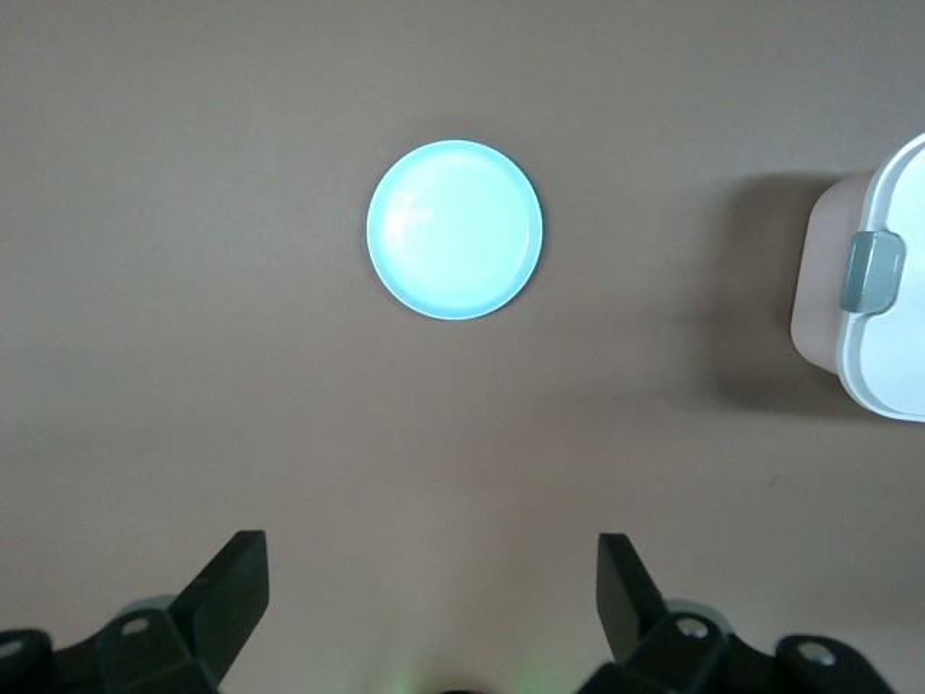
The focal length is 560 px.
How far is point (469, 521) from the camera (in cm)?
66.3
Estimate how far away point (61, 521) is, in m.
0.688
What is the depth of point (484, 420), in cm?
64.0
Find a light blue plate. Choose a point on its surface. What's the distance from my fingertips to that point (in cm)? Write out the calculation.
Where the fingertips would meet: at (431, 565), depth ≈ 16.4 cm
Light blue plate: at (454, 223), depth ≈ 59.6 cm
Forward = object depth − fingertip depth = 59.6 − 16.4 = 43.2 cm
Right of the fingertips ≈ -0.3 cm
Down from the fingertips ≈ -20.0 cm
Straight-line distance = √(forward² + right² + down²) = √(43.2² + (-0.3)² + (-20.0)²) = 47.6 cm
